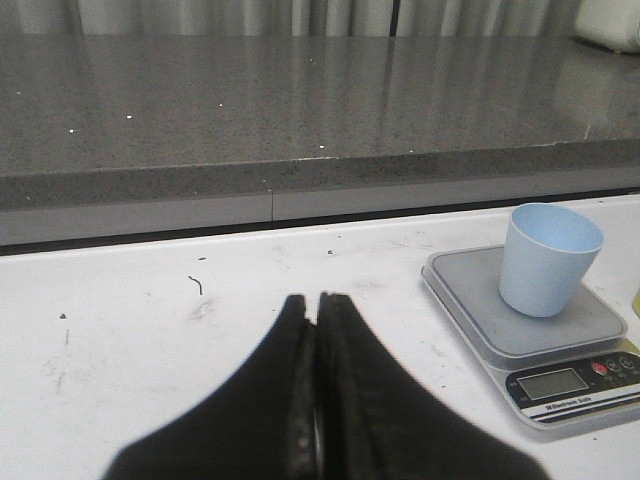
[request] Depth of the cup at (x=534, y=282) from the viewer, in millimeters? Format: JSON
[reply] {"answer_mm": 417}
